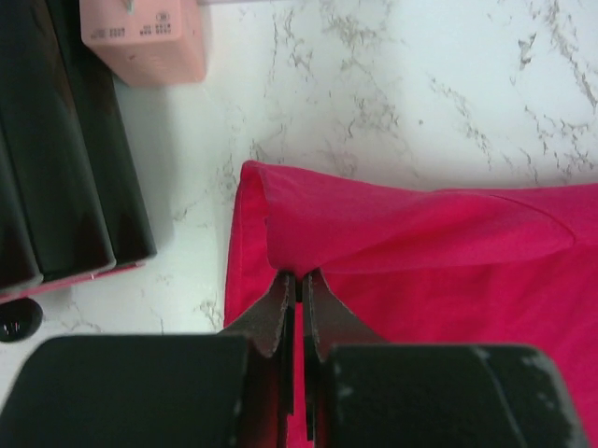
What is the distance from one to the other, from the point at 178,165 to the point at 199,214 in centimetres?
4.0

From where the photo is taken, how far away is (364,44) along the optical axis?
0.281 meters

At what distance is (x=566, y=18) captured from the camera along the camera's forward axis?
0.286 meters

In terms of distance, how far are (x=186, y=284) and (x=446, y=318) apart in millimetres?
194

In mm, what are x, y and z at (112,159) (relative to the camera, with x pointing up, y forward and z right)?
(41, 224, -118)

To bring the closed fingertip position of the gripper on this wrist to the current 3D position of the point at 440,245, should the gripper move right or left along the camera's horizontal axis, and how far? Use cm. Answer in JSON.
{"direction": "right", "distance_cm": 8.0}

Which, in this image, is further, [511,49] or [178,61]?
[511,49]

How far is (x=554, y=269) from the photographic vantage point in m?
0.274

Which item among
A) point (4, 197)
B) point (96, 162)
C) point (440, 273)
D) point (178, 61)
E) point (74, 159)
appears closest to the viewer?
point (4, 197)

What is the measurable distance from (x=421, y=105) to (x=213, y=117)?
16.0 centimetres

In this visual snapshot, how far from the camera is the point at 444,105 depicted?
0.928 feet

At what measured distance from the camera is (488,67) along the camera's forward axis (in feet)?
0.931

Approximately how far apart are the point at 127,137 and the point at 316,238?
0.187m

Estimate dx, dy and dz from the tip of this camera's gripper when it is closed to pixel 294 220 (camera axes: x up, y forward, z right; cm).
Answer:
(2.1, 2.4, -0.3)

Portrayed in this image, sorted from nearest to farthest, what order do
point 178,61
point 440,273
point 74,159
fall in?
point 74,159 < point 178,61 < point 440,273

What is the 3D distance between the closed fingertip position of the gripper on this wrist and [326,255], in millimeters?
27

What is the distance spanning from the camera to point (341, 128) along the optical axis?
280 mm

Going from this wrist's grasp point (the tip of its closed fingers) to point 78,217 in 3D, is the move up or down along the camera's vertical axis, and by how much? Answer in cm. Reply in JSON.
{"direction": "up", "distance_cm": 2.3}

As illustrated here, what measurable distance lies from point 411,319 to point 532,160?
15.7 cm

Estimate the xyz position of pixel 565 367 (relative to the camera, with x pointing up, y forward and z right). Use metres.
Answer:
(-0.107, 0.273, 0.197)

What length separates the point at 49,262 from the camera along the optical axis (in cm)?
15.4

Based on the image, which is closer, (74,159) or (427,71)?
(74,159)

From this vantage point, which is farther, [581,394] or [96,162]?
[581,394]

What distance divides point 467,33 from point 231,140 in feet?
0.664

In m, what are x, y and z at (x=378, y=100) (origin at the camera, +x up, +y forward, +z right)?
(0.096, 0.281, 0.057)

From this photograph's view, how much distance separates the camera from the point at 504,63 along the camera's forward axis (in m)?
0.284

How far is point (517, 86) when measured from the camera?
0.933 ft
